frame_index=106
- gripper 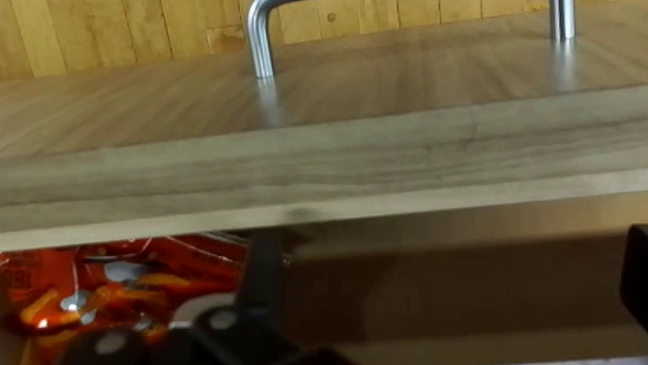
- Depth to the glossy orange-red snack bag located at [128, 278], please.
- 24.1 cm
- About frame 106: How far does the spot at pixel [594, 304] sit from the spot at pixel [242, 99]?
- 17.4 cm
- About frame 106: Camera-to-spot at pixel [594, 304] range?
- 26.8 cm
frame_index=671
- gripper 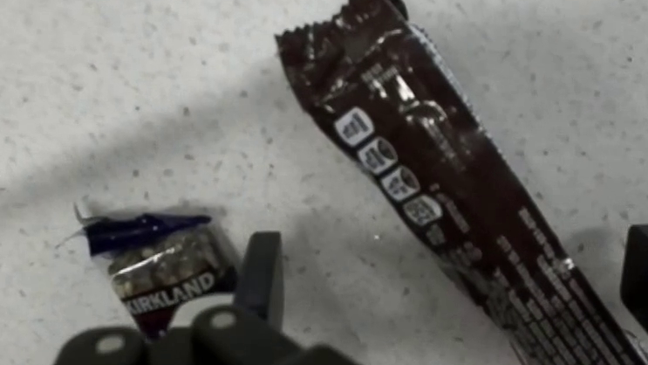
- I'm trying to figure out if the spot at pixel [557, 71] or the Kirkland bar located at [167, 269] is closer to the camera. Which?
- the spot at pixel [557, 71]
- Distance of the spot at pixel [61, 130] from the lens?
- 19.1 cm
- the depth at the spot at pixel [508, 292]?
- 15.1 cm
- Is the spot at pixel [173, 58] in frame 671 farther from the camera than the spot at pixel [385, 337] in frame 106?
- nope
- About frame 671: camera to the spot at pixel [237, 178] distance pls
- 18.6 cm
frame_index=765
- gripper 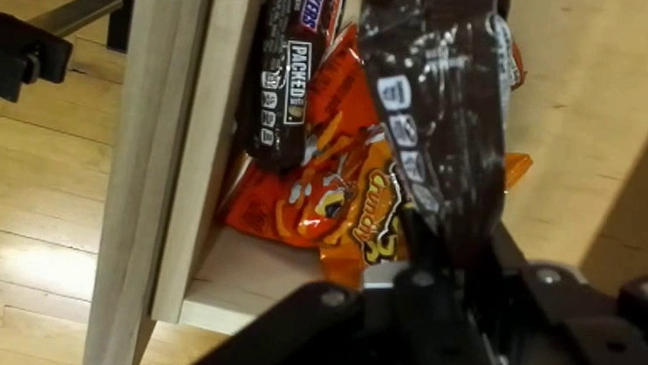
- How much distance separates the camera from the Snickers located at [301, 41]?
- 28.3 cm
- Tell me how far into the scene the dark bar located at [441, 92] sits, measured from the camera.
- 12.6 cm
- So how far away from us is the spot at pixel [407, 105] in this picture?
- 12.7 cm
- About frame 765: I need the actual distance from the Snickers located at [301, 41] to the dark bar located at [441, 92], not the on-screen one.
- 16.7 cm
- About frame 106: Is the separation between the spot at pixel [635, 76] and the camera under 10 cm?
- nope
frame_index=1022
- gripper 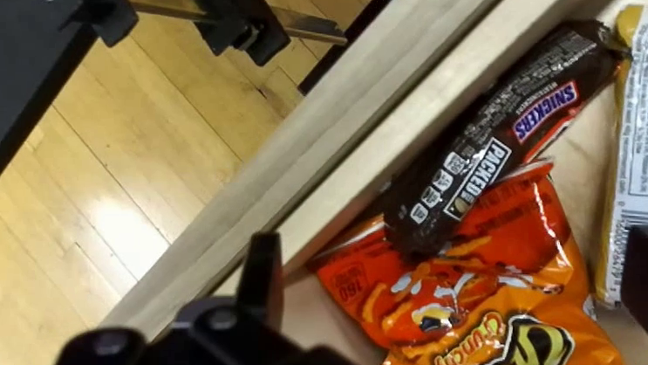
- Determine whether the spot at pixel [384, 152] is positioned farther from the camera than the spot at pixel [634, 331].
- nope
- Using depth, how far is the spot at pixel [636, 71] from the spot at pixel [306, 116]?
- 13.0 cm
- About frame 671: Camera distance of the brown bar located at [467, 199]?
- 14.5 cm
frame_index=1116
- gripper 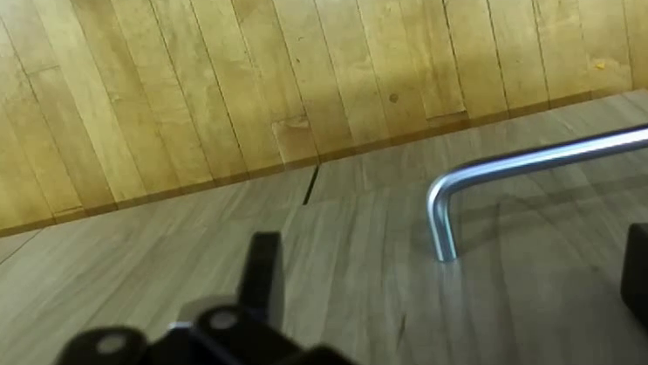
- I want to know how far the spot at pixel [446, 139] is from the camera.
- 87.2 cm
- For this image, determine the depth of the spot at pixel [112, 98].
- 100.5 cm
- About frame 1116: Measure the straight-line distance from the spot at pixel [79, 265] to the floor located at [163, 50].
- 35.7 cm
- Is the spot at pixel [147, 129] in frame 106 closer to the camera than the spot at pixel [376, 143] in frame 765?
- yep
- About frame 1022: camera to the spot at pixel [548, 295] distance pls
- 26.0 cm
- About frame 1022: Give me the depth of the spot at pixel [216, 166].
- 121.9 cm
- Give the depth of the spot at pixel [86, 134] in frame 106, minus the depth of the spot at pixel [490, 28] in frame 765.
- 6.0 cm
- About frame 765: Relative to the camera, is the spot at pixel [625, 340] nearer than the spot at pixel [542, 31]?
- yep
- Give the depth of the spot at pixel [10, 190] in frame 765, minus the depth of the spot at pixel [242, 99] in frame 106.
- 102.4 cm
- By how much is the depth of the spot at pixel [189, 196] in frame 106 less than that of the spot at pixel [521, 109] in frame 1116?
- 76.5 cm
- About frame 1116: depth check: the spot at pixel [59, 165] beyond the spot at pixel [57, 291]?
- yep
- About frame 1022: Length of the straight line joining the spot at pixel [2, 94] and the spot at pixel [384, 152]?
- 18.0 cm
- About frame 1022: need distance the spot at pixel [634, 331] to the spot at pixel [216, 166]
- 101.0 cm
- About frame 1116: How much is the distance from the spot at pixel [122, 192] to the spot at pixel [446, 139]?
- 53.8 cm
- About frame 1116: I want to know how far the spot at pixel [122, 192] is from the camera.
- 105.7 cm
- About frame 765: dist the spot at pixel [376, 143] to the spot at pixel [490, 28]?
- 17.1 cm
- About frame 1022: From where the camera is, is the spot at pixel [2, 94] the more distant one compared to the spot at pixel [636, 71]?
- yep
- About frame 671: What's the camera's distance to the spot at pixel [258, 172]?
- 18.4 cm
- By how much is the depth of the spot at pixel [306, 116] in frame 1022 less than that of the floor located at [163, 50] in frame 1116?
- 76.2 cm
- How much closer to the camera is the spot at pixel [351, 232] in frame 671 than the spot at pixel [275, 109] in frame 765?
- 10.2 cm
